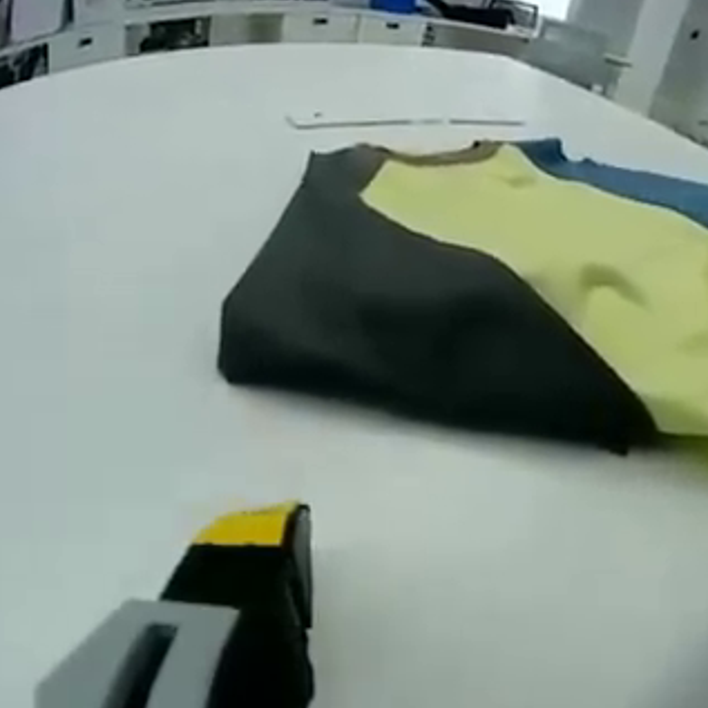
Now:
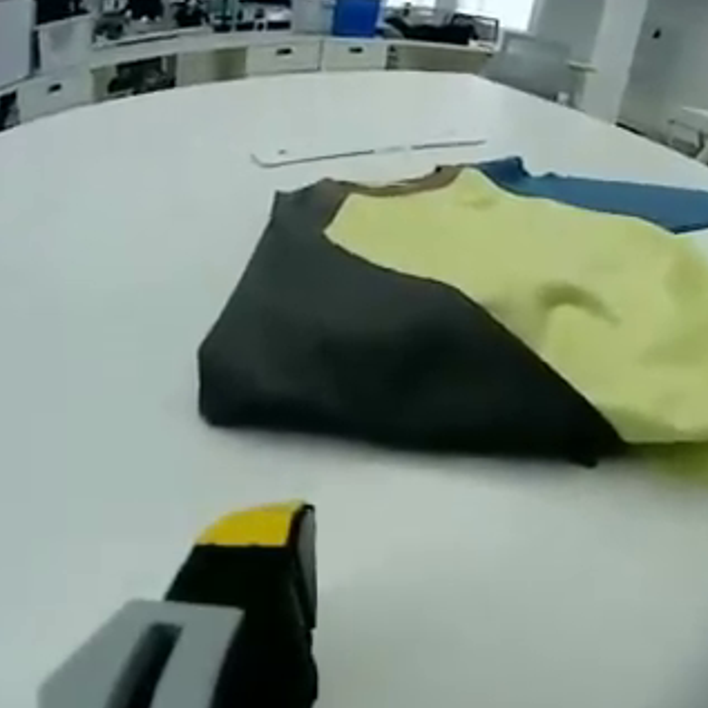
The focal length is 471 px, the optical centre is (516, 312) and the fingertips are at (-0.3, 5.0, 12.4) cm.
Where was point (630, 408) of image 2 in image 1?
[668, 397]
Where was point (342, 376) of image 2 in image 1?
[376, 340]
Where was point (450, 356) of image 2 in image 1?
[488, 328]
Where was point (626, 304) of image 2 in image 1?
[663, 293]
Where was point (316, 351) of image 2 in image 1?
[349, 313]
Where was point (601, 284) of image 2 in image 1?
[639, 271]
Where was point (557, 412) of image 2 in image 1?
[595, 393]
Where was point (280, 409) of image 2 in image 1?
[304, 370]
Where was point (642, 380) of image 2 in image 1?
[680, 370]
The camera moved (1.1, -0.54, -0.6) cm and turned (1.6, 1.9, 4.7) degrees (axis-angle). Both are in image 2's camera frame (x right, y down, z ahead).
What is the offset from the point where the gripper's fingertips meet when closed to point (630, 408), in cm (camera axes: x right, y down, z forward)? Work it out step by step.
Match in image 1: (668, 397)
Lens distortion: too large to triangulate
Depth by eye ≈ 18.6 cm
Right of the camera ≈ 4.7 cm
Down from the camera ≈ 3.9 cm
Offset = (right, down, depth) − fingertips = (4.7, 3.9, 18.6) − (-0.3, 5.0, 12.4) = (5.0, -1.1, 6.2) cm
Would the fingertips close on that exact spot? no
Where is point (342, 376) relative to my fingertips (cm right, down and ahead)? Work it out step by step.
Match in image 1: (376, 340)
Lens distortion: too large to triangulate
Depth by eye ≈ 17.4 cm
Right of the camera ≈ -6.8 cm
Down from the camera ≈ 2.5 cm
Offset = (right, down, depth) − fingertips = (-6.8, 2.5, 17.4) − (-0.3, 5.0, 12.4) = (-6.5, -2.5, 5.0) cm
Would the fingertips close on that exact spot? no
